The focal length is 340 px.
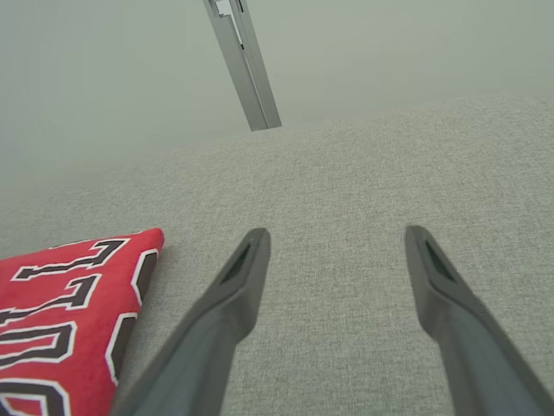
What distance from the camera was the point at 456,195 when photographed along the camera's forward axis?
0.746 ft

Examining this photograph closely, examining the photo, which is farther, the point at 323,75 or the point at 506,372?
the point at 323,75

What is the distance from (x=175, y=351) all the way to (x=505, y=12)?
721 millimetres

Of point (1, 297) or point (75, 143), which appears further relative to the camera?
point (75, 143)

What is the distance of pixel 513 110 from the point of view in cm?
30.8

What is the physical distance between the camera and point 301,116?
28.67 inches

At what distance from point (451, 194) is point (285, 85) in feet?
1.755

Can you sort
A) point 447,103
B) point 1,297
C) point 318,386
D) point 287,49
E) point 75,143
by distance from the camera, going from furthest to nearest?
point 75,143
point 287,49
point 447,103
point 1,297
point 318,386

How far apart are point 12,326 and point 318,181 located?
0.220m

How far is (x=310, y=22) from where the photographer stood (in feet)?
2.006

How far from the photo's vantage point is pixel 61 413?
0.533 feet

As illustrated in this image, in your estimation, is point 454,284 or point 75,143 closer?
point 454,284

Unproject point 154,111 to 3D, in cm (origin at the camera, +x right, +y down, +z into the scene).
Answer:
(-26.7, -21.3, 79.2)

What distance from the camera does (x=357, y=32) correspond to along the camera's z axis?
604 millimetres

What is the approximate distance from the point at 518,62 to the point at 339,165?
0.532m

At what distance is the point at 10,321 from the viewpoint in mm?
210

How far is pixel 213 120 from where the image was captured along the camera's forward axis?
779mm

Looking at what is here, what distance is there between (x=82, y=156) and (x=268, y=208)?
797 millimetres

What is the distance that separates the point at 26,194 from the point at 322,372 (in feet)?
1.506

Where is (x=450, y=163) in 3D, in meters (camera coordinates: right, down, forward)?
(0.140, -0.036, 0.258)

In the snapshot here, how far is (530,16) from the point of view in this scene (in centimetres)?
52.6

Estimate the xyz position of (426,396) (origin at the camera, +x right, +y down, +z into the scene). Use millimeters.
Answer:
(66, 84, 142)

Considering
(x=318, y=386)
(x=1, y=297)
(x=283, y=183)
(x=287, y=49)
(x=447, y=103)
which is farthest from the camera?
(x=287, y=49)
